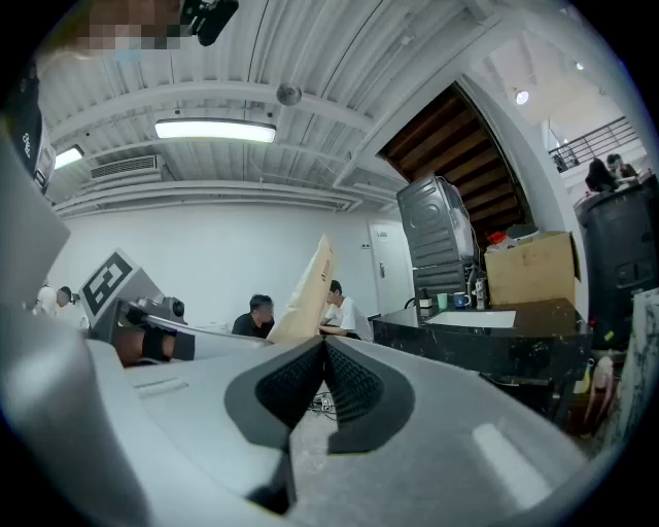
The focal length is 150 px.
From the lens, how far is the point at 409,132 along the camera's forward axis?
1.415 metres

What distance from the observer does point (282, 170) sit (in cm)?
213.8

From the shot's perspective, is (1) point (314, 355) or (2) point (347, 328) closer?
(1) point (314, 355)

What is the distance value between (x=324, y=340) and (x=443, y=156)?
238.5 centimetres

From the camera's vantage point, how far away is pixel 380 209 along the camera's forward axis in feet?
10.892

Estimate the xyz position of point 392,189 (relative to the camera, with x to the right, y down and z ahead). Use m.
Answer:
(1.219, -1.319, 2.682)

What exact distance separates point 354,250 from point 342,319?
5.408 feet

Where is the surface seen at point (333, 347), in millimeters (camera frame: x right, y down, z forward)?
(3, 57, 94)

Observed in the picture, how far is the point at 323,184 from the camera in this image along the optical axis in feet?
8.400

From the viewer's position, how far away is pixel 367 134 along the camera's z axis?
1.425m

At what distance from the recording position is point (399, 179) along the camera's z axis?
2252 millimetres

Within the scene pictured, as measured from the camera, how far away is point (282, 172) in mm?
2181

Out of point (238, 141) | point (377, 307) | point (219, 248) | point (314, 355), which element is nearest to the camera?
point (314, 355)

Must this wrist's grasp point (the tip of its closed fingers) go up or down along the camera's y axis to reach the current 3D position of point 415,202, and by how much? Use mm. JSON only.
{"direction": "up", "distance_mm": 606}

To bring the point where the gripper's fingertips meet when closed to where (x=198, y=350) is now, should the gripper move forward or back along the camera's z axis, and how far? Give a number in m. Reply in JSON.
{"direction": "back", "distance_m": 0.022}

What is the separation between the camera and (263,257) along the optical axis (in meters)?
2.254

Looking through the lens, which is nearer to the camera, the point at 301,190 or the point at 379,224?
the point at 301,190

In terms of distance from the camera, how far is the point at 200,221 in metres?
1.951

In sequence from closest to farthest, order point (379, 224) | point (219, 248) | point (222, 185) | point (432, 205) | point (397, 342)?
point (397, 342), point (432, 205), point (222, 185), point (219, 248), point (379, 224)

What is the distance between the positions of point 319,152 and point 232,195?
4.839 feet

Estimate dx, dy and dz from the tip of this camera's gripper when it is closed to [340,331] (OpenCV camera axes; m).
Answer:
(0.123, 0.641, 1.307)

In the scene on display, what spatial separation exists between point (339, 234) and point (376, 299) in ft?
4.748

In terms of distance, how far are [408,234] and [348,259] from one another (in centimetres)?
147.2

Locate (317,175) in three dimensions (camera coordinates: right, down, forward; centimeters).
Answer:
(-17.3, -137.6, 236.4)

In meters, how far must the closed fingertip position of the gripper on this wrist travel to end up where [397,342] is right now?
0.812

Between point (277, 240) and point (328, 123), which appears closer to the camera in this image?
point (328, 123)

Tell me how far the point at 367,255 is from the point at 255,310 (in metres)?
2.293
